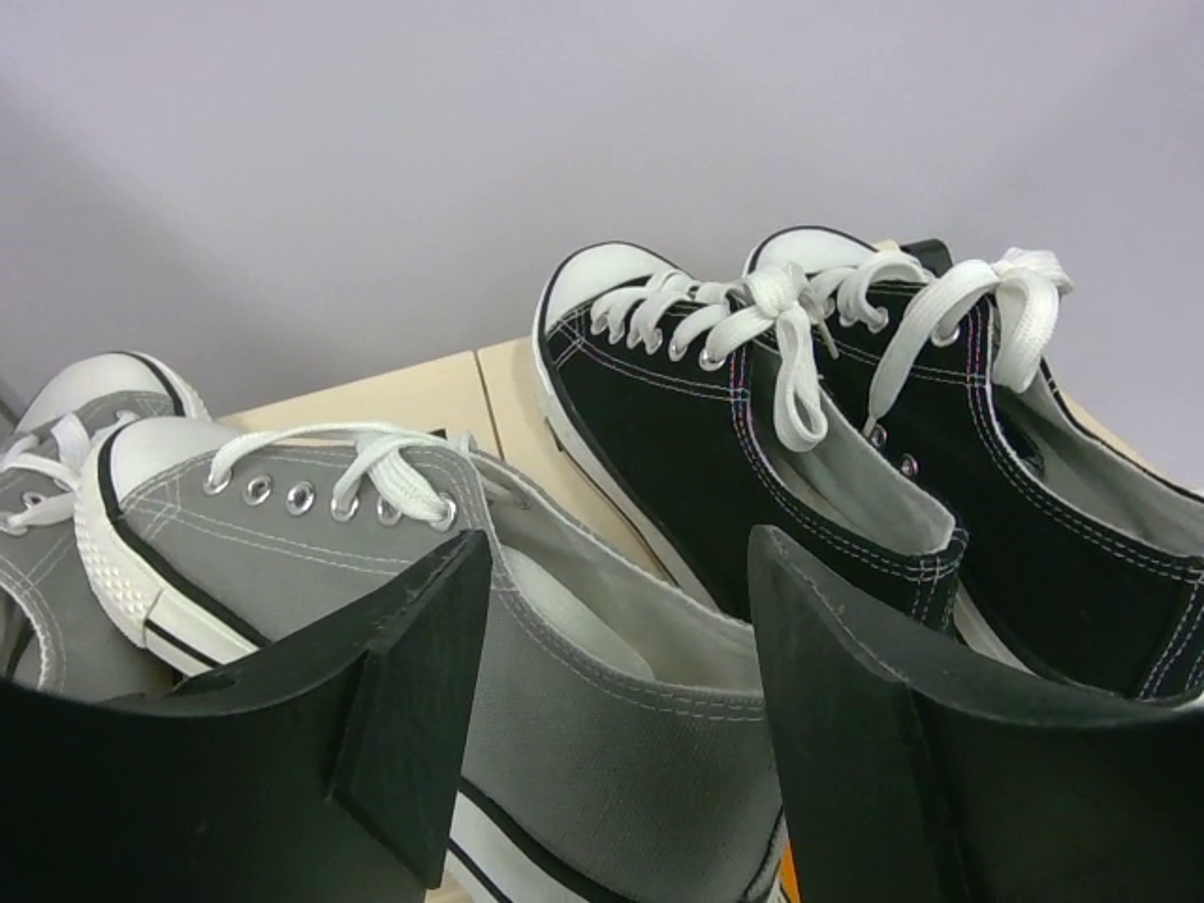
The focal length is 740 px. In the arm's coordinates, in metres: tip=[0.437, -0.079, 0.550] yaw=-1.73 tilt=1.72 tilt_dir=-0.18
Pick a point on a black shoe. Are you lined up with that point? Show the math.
Black shoe: at (708, 437)
Going straight down, the gripper lands at: (634, 644)
Gap right in the image ≈ 0.024 m
Gap up in the image ≈ 0.074 m
Image right, in the arm's axes = (cos(yaw), sin(yaw)) = (cos(-1.73), sin(-1.73)) = (-0.159, -0.987)
Image up, in the arm's axes = (-sin(yaw), cos(yaw)) = (0.987, -0.159)
Move = gap right * image right + gap up * image up = 0.024 * (-0.159, -0.987) + 0.074 * (0.987, -0.159) = (0.069, -0.035) m
Goal = tip + move = (0.437, -0.079) + (0.069, -0.035) = (0.506, -0.114) m
Distance to move = sqrt(0.069^2 + (-0.035)^2) = 0.077 m
Lined up (within 0.02 m)? 0.077 >= 0.02, so no
